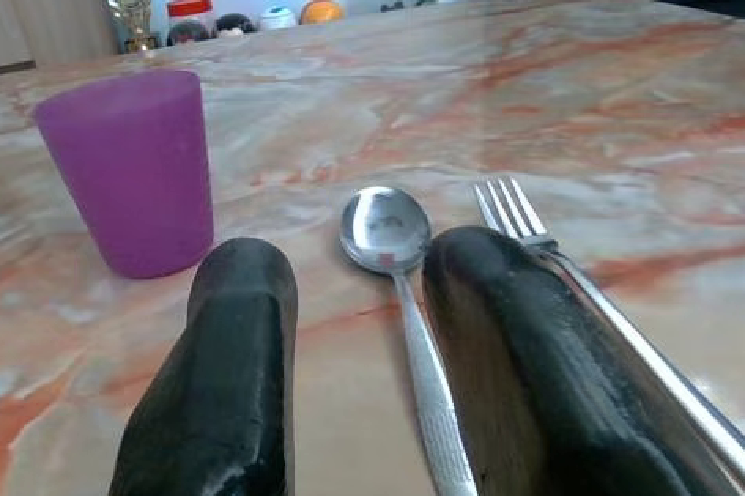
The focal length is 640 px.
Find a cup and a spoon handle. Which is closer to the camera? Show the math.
Cup: at (123, 139), depth ≈ 25.6 cm
Spoon handle: at (435, 408), depth ≈ 19.3 cm
Depths: 19.3 < 25.6
Closer: spoon handle
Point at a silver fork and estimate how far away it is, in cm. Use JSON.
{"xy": [506, 207], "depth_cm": 30.1}
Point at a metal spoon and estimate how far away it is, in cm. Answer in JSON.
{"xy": [386, 227], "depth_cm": 28.0}
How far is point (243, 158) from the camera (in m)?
0.43
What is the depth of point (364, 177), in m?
0.36
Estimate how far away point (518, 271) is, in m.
0.08
